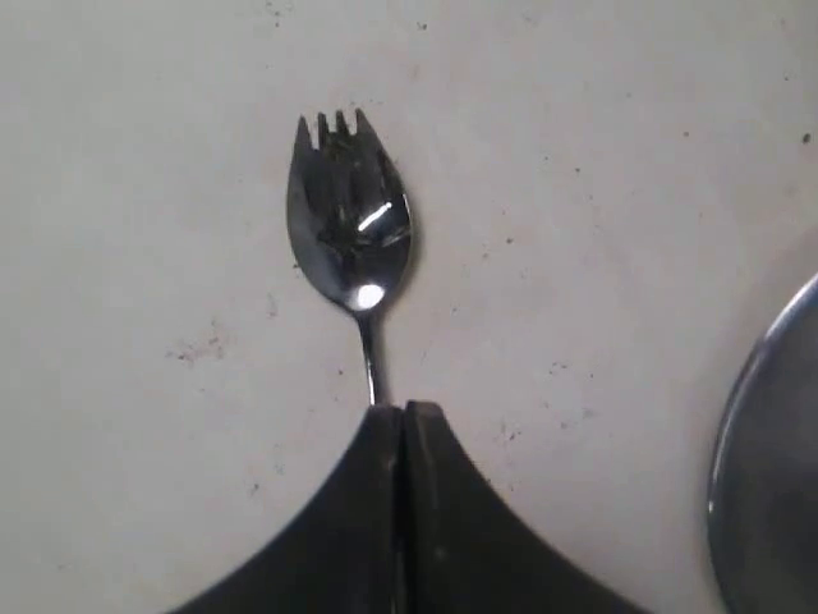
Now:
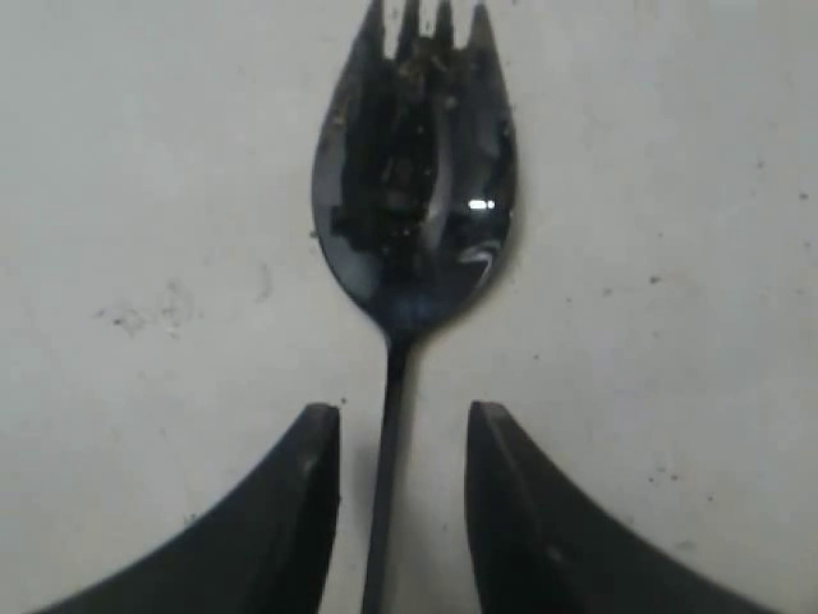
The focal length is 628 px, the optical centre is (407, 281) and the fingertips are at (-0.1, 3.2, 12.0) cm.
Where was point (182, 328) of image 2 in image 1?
[225, 350]
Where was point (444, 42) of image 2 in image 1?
[344, 133]
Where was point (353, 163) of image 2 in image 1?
[311, 213]
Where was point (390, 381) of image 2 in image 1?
[365, 348]
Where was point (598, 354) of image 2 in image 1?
[492, 297]
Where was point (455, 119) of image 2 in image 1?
[361, 172]
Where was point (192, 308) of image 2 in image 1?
[229, 334]
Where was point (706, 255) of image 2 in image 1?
[533, 218]
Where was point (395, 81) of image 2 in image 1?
[323, 160]
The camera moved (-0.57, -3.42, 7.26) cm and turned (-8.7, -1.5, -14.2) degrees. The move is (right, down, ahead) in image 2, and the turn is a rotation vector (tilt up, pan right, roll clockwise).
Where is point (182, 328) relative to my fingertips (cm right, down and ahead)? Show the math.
In image 1: (225, 350)
Lens distortion: small
Without the rotation = (225, 350) rotated by (8.7, 1.5, 14.2) degrees = (243, 211)
Disparity in y = 211 - 328 = -117 px
Pixels from centre = 211 - 281 = -70 px
Depth = (focal length * move down - pixels from centre * move ahead) / disparity = (628 * (-3.42) - (-70) * 7.26) / (-117) = (-2147.76 - (-508.2)) / (-117) = -1639.56 / (-117) = 14.0 cm
Right of the camera = (x - centre x) * depth / focal length = (182 - 407) * 14.0 / 628 = -5.0 cm
Down from the camera = (y - centre y) * depth / focal length = (328 - 281) * 14.0 / 628 = 1.0 cm
Offset = (right, down, depth) - fingertips = (-5.0, 1.0, 14.0) - (-0.1, 3.2, 12.0) = (-4.9, -2.2, 2.0) cm
Is that point where the fingertips would close? no
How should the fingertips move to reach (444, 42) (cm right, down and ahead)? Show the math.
In image 1: (344, 133)
Lens distortion: small
Without the rotation = (344, 133) rotated by (8.7, 1.5, 14.2) degrees = (410, 19)
Disparity in x = 410 - 444 = -34 px
Pixels from centre = 410 - 407 = 3 px
Depth = (focal length * move right - pixels from centre * move ahead) / disparity = (628 * (-0.57) - 3 * 7.26) / (-34) = (-357.96 - 21.78) / (-34) = -379.74 / (-34) = 11.2 cm
Right of the camera = (x - centre x) * depth / focal length = (444 - 407) * 11.2 / 628 = 0.7 cm
Down from the camera = (y - centre y) * depth / focal length = (42 - 281) * 11.2 / 628 = -4.3 cm
Offset = (right, down, depth) - fingertips = (0.7, -4.3, 11.2) - (-0.1, 3.2, 12.0) = (0.8, -7.5, -0.8) cm
Is that point where the fingertips would close? no
